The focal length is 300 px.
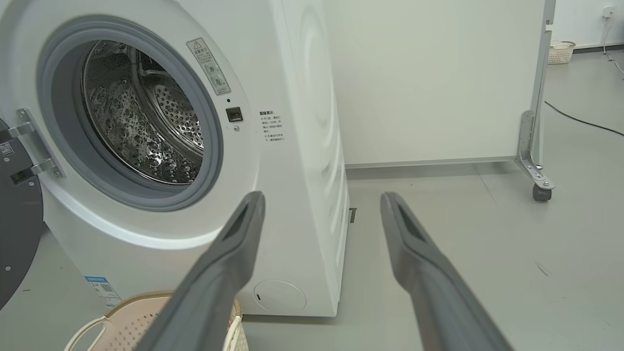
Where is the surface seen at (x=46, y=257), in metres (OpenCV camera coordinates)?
(-0.896, 0.276, 0.963)

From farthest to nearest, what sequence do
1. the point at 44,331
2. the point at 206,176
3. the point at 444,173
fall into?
the point at 444,173, the point at 44,331, the point at 206,176

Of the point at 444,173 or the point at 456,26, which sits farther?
the point at 444,173

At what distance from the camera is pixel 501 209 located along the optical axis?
2.709ft

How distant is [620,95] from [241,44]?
75.91 inches

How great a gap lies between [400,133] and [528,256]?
1.599 ft

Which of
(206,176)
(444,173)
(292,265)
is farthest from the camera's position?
(444,173)

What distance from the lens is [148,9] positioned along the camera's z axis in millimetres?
365

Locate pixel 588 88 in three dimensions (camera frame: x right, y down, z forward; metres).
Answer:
(1.501, -0.471, 1.534)

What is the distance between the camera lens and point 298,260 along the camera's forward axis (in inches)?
20.35

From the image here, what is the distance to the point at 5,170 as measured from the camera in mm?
446

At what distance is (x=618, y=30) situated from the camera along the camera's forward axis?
220.2 centimetres

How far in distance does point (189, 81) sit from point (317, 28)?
0.951ft

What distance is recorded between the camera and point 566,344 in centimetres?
48.7

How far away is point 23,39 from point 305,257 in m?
0.545

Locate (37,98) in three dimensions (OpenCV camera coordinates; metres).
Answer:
(-0.442, -0.125, 0.457)

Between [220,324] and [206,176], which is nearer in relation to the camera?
[220,324]

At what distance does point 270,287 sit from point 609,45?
3.265 metres

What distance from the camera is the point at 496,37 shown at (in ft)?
2.525

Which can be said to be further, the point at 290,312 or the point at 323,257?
the point at 290,312

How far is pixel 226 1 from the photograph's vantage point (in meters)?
0.335

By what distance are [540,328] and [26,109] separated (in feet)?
3.193

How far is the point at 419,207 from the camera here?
895 millimetres
